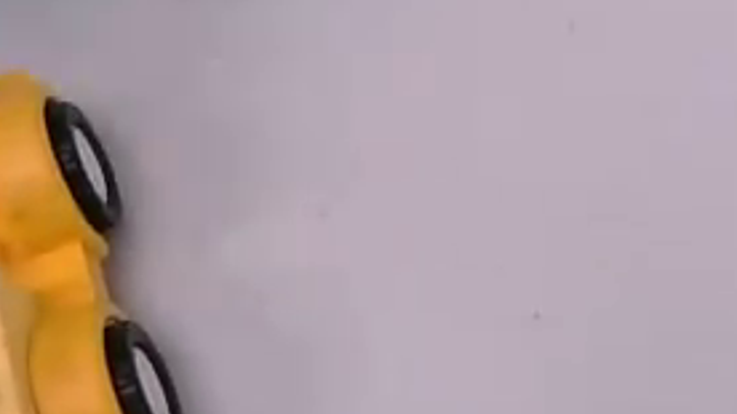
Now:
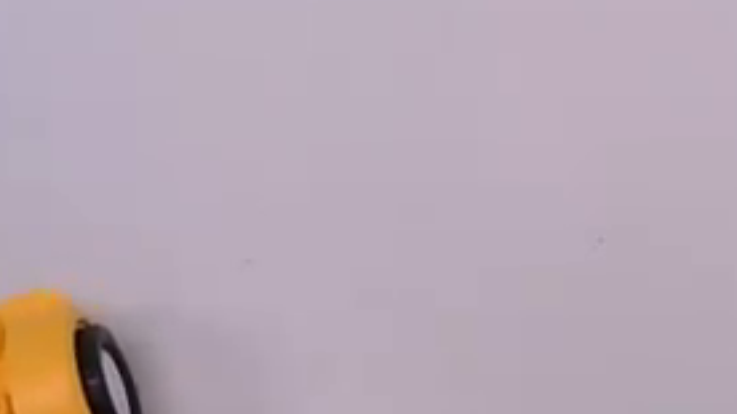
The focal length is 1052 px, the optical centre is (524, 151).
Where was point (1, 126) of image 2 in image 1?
out of view
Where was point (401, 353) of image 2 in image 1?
[376, 144]
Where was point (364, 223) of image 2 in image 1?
[337, 22]
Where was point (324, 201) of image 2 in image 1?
[297, 3]
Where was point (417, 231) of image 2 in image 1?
[390, 28]
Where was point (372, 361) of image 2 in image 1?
[347, 152]
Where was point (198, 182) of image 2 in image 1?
out of view
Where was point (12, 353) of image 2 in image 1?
out of view
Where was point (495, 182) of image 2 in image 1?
out of view
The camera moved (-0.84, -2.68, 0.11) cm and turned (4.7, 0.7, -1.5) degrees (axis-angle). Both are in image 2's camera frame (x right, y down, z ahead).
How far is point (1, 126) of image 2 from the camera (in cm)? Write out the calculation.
In image 1: out of view, so can't triangulate
Depth by eye ~ 24.7 cm
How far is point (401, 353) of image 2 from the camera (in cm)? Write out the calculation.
In image 1: (376, 144)
Lens distortion: small
Corrected for the turn = (376, 144) rotated by (-4.7, -0.7, 1.5) degrees = (362, 226)
Shift in y = 226 - 353 = -127 px
Pixels from centre = 226 - 151 = 75 px
Depth = (focal length * move down - pixels from centre * move ahead) / shift = (1052 * (-2.68) - 75 * 0.11) / (-127) = (-2819.36 - 8.25) / (-127) = -2827.61 / (-127) = 22.3 cm
